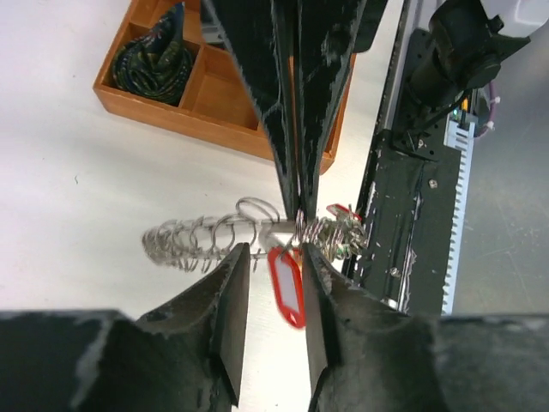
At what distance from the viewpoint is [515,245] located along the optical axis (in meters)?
0.424

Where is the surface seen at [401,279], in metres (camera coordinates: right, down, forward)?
(0.140, 0.086, 0.387)

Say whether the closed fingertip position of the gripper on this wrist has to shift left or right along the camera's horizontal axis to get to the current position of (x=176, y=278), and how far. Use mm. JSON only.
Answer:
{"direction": "left", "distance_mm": 105}

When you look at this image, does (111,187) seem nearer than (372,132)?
Yes

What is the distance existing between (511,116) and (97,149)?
0.550 meters

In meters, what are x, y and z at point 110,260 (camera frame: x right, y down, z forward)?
(-0.174, 0.056, 0.341)

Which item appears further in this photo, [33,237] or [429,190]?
[429,190]

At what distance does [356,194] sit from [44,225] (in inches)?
13.46

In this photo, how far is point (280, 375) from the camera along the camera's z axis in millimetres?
343

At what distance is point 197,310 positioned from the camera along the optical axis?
0.256 feet

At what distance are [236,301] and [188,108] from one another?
32.3 centimetres

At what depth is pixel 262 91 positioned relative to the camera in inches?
4.33

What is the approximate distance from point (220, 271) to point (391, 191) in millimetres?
345

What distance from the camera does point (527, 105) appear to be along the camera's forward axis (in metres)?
0.487

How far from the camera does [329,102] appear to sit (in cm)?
11.3

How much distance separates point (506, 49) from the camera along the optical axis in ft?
1.075

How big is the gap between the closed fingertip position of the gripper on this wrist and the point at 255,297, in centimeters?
22.3

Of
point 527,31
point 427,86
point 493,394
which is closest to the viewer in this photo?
point 493,394

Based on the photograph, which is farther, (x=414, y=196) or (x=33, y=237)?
(x=414, y=196)

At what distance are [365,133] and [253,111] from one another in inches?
5.78

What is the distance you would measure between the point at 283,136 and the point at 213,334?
77 millimetres

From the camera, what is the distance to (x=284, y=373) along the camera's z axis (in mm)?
344

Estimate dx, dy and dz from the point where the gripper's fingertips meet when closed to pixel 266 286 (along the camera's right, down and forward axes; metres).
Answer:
(-0.012, 0.068, 0.212)

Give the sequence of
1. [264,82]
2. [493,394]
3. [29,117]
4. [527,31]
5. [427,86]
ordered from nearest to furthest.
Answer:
1. [493,394]
2. [264,82]
3. [527,31]
4. [29,117]
5. [427,86]

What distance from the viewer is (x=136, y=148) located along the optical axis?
1.225 feet

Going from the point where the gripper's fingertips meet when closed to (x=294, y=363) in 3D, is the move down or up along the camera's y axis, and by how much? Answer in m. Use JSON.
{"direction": "down", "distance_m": 0.146}

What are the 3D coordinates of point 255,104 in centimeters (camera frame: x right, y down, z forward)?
(-0.8, -3.4, 11.4)
